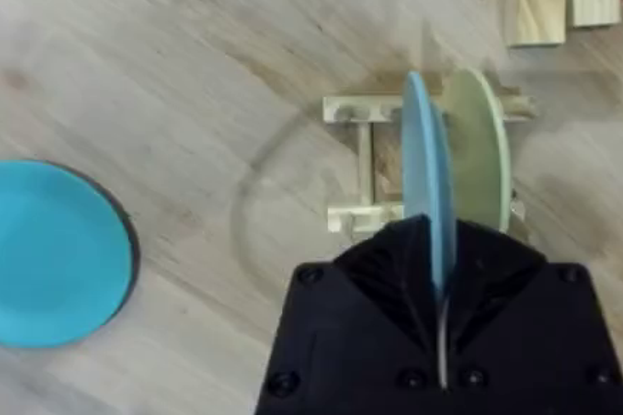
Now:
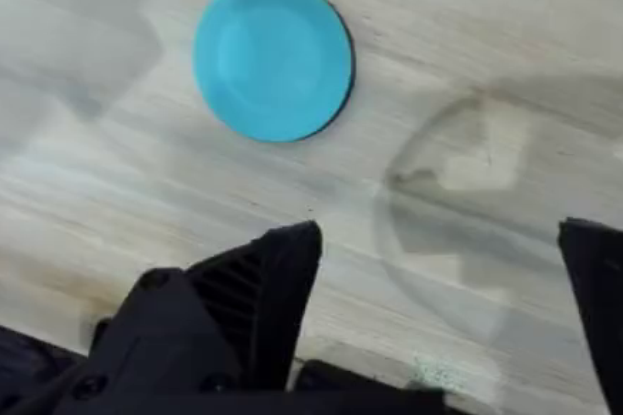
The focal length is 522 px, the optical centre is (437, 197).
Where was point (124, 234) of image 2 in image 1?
out of view
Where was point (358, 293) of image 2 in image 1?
out of view
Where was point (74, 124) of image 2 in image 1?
out of view
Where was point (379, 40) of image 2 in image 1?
[172, 265]
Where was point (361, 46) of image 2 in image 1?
[148, 265]
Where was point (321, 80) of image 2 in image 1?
[86, 291]
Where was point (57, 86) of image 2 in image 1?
out of view
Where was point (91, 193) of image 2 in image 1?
out of view
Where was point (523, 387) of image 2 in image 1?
out of view
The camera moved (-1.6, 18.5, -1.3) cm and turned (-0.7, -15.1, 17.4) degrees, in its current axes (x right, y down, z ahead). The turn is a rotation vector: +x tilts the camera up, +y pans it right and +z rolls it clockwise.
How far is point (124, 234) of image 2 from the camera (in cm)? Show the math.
Match in image 1: out of view, so can't triangulate
Depth ≈ 41.2 cm
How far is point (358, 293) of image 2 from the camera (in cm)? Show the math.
Match in image 1: out of view, so can't triangulate
Depth ≈ 40.9 cm
